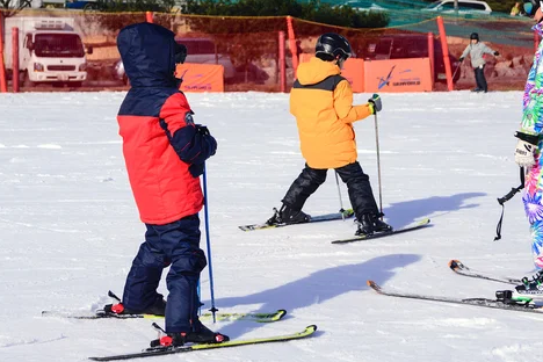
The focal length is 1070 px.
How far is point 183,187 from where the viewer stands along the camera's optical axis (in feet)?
15.1

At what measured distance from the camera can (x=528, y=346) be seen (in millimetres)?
4771

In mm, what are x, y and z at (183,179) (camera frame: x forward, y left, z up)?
(4602, 378, 7)

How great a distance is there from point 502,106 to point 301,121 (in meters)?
12.7

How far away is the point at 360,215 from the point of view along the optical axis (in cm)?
756

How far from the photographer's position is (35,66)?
22740mm

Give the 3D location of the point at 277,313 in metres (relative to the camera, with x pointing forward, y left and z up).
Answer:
(5.29, -0.03, -0.66)

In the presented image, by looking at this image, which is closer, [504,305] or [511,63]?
[504,305]

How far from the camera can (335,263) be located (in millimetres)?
6717

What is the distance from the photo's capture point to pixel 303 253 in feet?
23.2

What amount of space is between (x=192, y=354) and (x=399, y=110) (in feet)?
46.7

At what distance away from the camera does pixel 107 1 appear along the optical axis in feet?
108

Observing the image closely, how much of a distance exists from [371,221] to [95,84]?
16.3 metres

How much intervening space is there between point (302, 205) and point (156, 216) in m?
3.52

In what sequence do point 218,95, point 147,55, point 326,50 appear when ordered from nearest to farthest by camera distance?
point 147,55
point 326,50
point 218,95

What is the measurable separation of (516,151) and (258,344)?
63.0 inches

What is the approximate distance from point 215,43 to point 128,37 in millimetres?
19159

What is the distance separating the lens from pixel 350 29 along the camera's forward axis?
943 inches

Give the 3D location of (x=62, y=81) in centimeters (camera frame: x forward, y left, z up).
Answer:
(2278, 448, 212)

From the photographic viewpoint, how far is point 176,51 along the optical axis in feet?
15.2

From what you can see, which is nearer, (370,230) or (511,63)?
(370,230)

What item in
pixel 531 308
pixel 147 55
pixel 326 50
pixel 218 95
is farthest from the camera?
pixel 218 95
